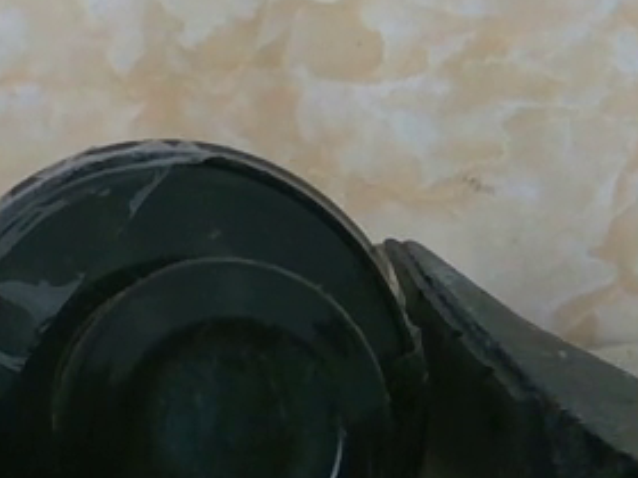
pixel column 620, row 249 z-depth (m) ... 0.298
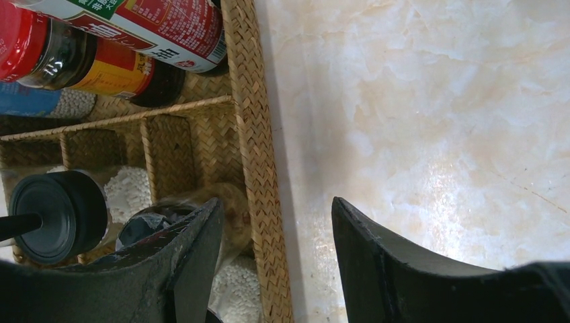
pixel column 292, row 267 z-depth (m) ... 0.262
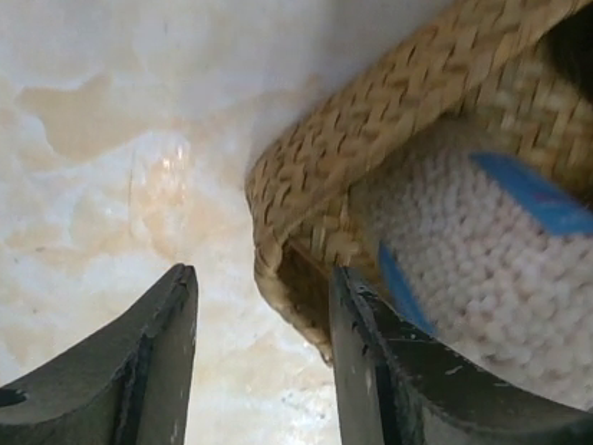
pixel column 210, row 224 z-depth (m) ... 0.233
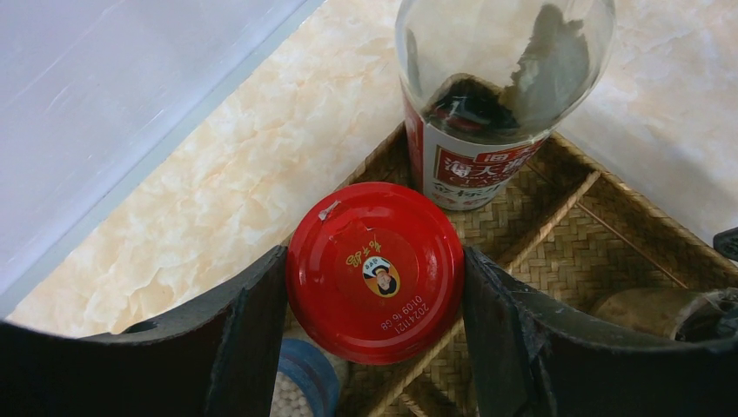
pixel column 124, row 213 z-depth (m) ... 0.306
